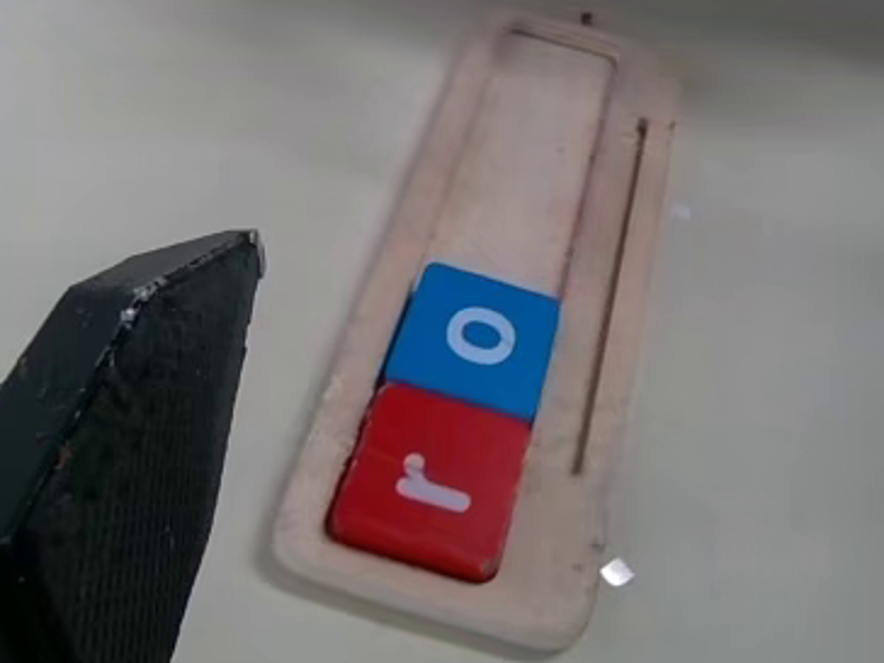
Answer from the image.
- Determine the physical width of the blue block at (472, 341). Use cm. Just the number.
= 3.1
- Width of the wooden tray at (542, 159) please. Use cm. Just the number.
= 5.9
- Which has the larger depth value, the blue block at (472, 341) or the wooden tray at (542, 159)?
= wooden tray
